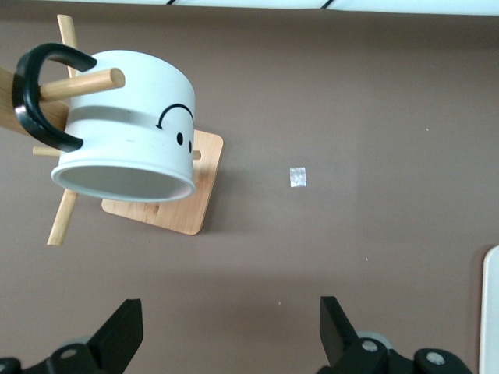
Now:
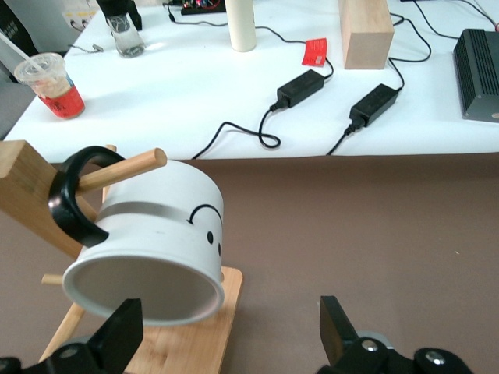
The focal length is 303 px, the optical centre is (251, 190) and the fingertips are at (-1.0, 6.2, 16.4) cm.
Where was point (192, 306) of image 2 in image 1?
[171, 190]
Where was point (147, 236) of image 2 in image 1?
[120, 145]
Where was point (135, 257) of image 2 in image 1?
[112, 166]
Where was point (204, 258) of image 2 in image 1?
[175, 161]
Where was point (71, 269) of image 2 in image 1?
[56, 171]
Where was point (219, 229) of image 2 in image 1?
[190, 127]
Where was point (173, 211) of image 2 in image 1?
[141, 117]
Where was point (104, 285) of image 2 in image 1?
[90, 176]
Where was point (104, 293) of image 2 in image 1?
[91, 182]
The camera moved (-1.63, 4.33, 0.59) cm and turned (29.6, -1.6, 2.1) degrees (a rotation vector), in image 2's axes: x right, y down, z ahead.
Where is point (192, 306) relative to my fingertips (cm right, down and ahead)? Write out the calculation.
Match in image 1: (171, 190)
Lens distortion: small
With the camera's turn undone = (171, 190) rotated by (-29.6, 1.6, -2.1) degrees = (172, 365)
Shift in y = 365 - 306 = 59 px
Pixels from centre = 365 - 190 = 175 px
Depth = (focal length * move down - pixels from centre * move ahead) / shift = (303 * 4.33 - 175 * 0.59) / 59 = (1311.99 - 103.25) / 59 = 1208.74 / 59 = 20.5 cm
Right of the camera = (x - centre x) * depth / focal length = (192 - 251) * 20.5 / 303 = -4.0 cm
Down from the camera = (y - centre y) * depth / focal length = (306 - 190) * 20.5 / 303 = 7.8 cm
From the fingertips = (right, down, depth) - fingertips = (-4.0, 7.8, 20.5) - (-1.0, 6.2, 16.4) = (-3.0, 1.6, 4.1) cm
Would closing now pinch that exact spot? no
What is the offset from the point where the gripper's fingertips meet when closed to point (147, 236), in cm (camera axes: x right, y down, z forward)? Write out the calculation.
Match in image 1: (120, 145)
Lens distortion: small
With the camera's turn undone = (120, 145) rotated by (-29.6, 1.6, -2.1) degrees = (123, 312)
Shift in y = 312 - 236 = 76 px
Pixels from centre = 312 - 190 = 122 px
Depth = (focal length * move down - pixels from centre * move ahead) / shift = (303 * 4.33 - 122 * 0.59) / 76 = (1311.99 - 71.98) / 76 = 1240.01 / 76 = 16.3 cm
Right of the camera = (x - centre x) * depth / focal length = (147 - 251) * 16.3 / 303 = -5.6 cm
Down from the camera = (y - centre y) * depth / focal length = (236 - 190) * 16.3 / 303 = 2.5 cm
From the fingertips = (right, down, depth) - fingertips = (-5.6, 2.5, 16.3) - (-1.0, 6.2, 16.4) = (-4.6, -3.7, -0.1) cm
Would closing now pinch that exact spot? no
